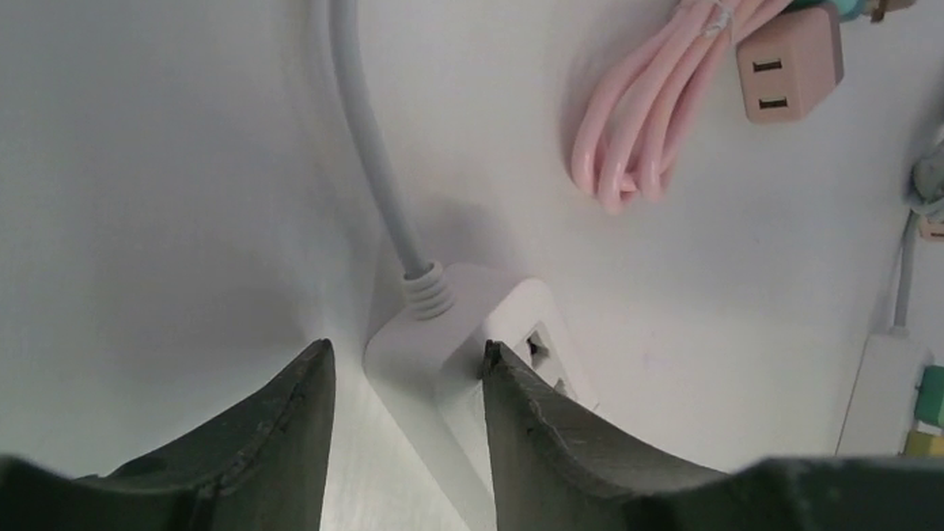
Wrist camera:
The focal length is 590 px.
(1) Does a push to the right in the image carry the power strip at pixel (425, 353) away from or toward the plug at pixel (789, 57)?
(A) toward (B) away from
Solution: (A) toward
(2) If this photo were rotated 90 degrees clockwise, would the plug end up above or below the power strip?
(A) below (B) above
Solution: (A) below
(3) If the arm drove the camera straight at either of the power strip or the plug at the same speed, which would leave more time to stop before impact?
(A) the power strip (B) the plug
Solution: (B) the plug
(4) Would the plug need a longer hook than the power strip to pull it in to the camera?
(A) no (B) yes
Solution: (B) yes
